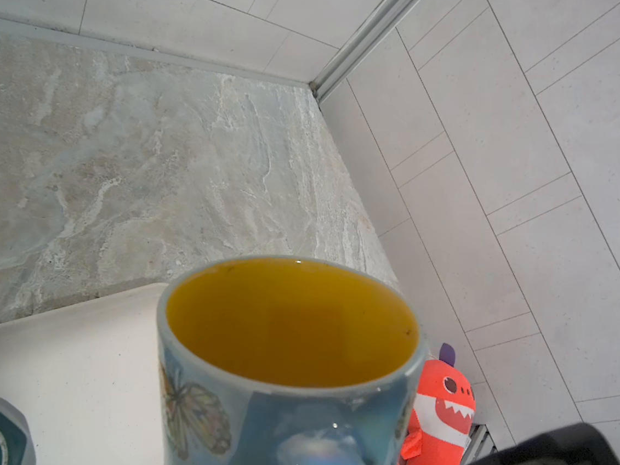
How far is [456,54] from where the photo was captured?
67.8 cm

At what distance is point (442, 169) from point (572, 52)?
0.752 feet

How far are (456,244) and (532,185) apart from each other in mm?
150

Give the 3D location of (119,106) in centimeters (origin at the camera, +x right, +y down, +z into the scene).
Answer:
(-22.3, -13.3, 44.7)

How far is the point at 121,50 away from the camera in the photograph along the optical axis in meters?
0.489

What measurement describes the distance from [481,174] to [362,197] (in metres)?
0.239

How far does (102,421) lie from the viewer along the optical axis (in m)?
0.288

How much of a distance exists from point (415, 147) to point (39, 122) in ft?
1.941

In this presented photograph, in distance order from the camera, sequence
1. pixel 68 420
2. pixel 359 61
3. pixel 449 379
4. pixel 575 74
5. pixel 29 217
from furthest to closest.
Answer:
pixel 359 61 > pixel 575 74 > pixel 449 379 > pixel 29 217 > pixel 68 420

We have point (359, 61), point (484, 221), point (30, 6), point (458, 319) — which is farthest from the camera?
point (359, 61)

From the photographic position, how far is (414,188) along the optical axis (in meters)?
0.745

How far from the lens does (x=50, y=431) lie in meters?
0.263

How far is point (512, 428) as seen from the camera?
0.680m

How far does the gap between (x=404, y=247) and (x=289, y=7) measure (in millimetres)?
445

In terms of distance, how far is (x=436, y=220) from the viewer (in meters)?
0.726

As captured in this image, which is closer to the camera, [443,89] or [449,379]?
[449,379]

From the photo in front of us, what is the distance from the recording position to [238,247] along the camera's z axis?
0.473 metres

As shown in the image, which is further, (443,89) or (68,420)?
(443,89)

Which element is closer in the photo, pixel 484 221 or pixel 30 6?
pixel 30 6

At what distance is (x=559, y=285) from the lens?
61.5 centimetres

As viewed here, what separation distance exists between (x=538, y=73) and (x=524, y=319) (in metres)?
0.374

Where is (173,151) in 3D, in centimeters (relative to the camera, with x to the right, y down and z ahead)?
(-17.1, -9.1, 47.3)

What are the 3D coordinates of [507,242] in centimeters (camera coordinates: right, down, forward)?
(34.5, 2.1, 65.6)
